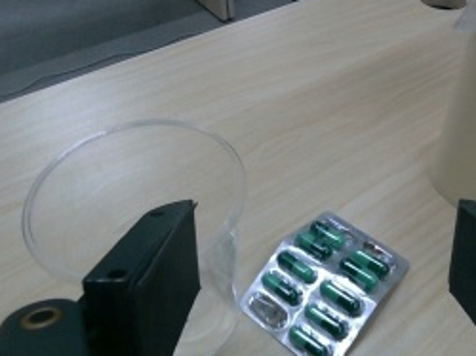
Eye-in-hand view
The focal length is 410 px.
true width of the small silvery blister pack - 5.9 cm
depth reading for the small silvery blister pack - 21.7 cm
